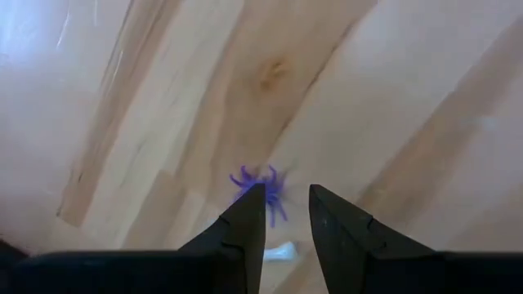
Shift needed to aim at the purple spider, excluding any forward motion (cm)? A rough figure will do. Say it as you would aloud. one centimetre left, one centimetre down
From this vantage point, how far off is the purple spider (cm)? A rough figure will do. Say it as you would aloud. thirteen centimetres
